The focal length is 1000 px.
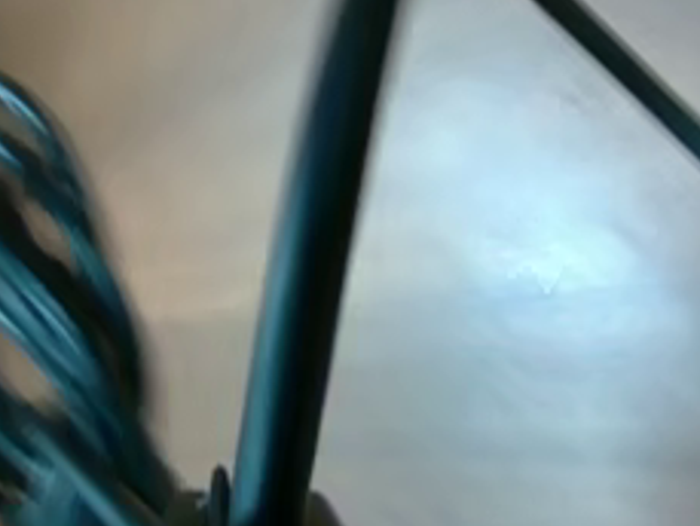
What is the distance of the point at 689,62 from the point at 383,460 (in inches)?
9.60

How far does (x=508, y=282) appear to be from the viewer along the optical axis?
1.532 ft

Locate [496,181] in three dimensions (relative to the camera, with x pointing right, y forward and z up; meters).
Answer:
(0.068, 0.478, 0.039)

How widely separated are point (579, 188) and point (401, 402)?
5.70 inches

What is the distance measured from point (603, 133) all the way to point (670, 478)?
14.2cm

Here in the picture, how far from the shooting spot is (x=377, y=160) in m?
0.540

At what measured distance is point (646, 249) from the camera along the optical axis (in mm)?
416

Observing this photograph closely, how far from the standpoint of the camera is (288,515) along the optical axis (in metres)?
0.086

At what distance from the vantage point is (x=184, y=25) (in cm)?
70.4

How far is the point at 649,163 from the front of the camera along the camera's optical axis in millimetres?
417

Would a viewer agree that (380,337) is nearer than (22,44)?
Yes

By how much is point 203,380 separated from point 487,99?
10.95 inches

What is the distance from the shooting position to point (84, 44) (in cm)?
83.1

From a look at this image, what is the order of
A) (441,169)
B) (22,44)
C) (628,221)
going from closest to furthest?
1. (628,221)
2. (441,169)
3. (22,44)

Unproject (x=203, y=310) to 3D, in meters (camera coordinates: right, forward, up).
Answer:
(-0.098, 0.655, -0.030)

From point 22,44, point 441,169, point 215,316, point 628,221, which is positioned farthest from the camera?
point 22,44

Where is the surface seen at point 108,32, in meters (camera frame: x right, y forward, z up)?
(-0.201, 0.798, 0.192)

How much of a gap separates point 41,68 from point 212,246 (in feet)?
1.167

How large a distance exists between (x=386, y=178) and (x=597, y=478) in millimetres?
189

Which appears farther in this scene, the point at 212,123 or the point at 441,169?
the point at 212,123

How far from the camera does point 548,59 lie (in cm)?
45.9

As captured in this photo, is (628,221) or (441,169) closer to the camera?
(628,221)

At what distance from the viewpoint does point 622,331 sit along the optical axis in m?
0.422
